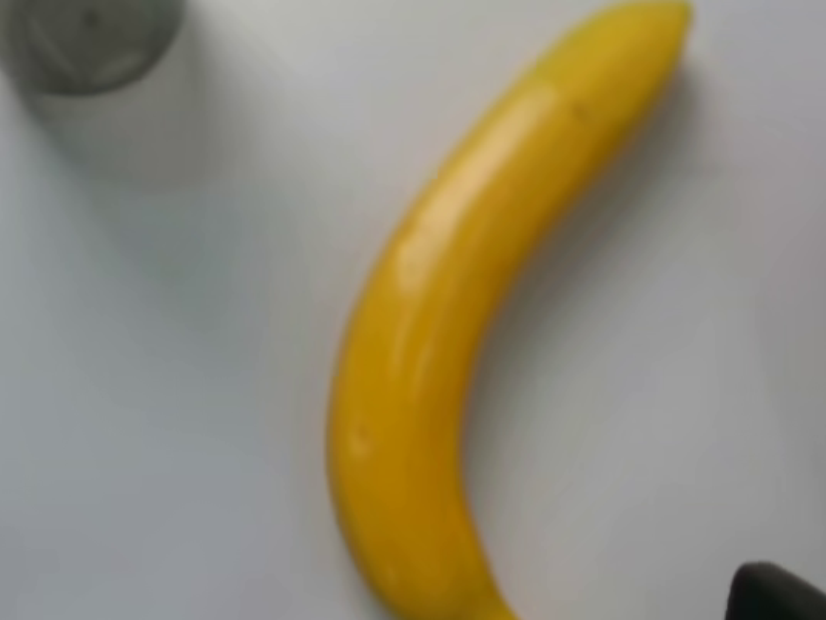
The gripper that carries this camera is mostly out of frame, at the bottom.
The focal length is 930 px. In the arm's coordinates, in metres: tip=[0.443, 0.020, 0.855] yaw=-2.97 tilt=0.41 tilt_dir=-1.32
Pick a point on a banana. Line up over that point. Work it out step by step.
Banana: at (439, 369)
Spot straight below the gripper: (369, 490)
Error right in the picture: about 0.018 m
Error up in the picture: about 0.030 m
Picture right, in the arm's axes = (cos(yaw), sin(yaw)) = (cos(-2.97), sin(-2.97)) = (-0.985, -0.171)
Picture up, in the arm's axes = (-sin(yaw), cos(yaw)) = (0.171, -0.985)
Move = error right * picture right + error up * picture up = 0.018 * (-0.985, -0.171) + 0.030 * (0.171, -0.985) = (-0.013, -0.033) m
Goal = tip + move = (0.443, 0.020) + (-0.013, -0.033) = (0.430, -0.013) m
Distance to move = sqrt((-0.013)^2 + (-0.033)^2) = 0.035 m
Lined up before the move (within 0.02 m)? 0.035 >= 0.02, so no
